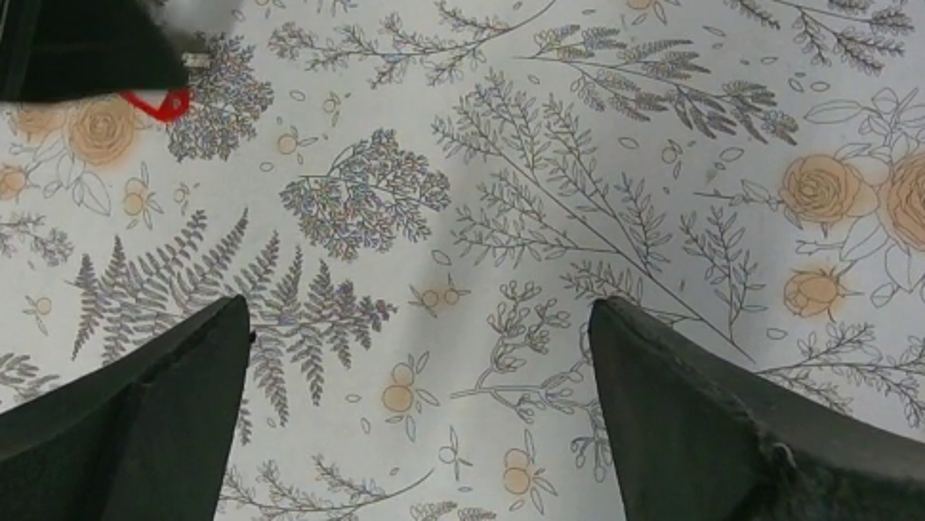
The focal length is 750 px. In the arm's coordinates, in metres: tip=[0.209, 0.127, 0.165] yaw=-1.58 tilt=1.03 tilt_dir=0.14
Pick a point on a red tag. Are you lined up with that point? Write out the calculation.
Red tag: pixel (174, 104)
Where the gripper would land if lowered vertically: (521, 314)
Gap right in the image: about -0.161 m
Gap up in the image: about 0.100 m
Image right, in the arm's axes = (cos(yaw), sin(yaw)) = (cos(-1.58), sin(-1.58)) = (-0.009, -1.000)
Image up, in the arm's axes = (-sin(yaw), cos(yaw)) = (1.000, -0.009)
Move = gap right * image right + gap up * image up = -0.161 * (-0.009, -1.000) + 0.100 * (1.000, -0.009) = (0.101, 0.160) m
Target = tip + move = (0.209, 0.127) + (0.101, 0.160) = (0.310, 0.287) m
Distance to move = sqrt(0.101^2 + 0.160^2) = 0.189 m
Lined up (within 0.02 m)? 0.189 >= 0.02, so no
